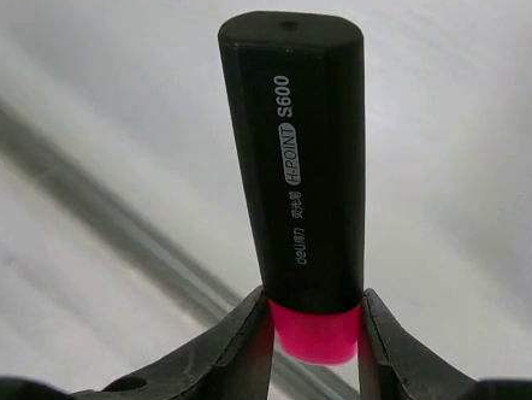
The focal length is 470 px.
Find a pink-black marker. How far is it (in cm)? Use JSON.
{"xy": [293, 65], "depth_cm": 7.9}
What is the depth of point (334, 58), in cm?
7.9
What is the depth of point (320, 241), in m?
0.106
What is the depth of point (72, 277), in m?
0.449
